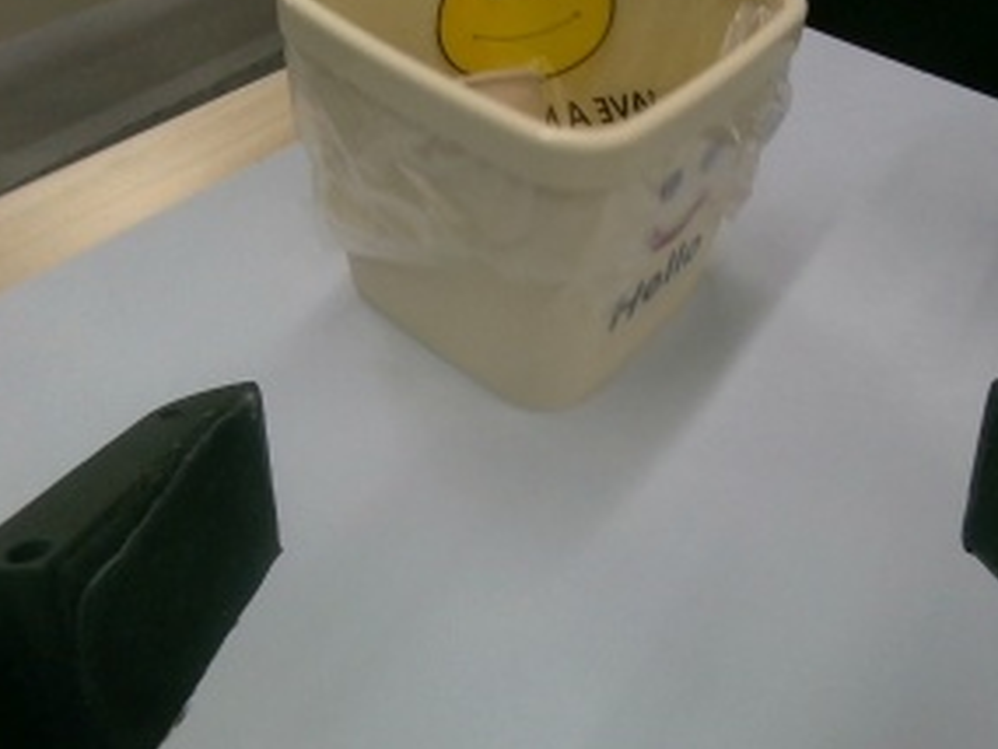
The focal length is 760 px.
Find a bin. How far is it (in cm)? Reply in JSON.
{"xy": [530, 204], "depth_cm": 24.2}
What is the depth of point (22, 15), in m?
1.274
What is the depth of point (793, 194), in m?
0.449
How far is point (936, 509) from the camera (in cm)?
31.9
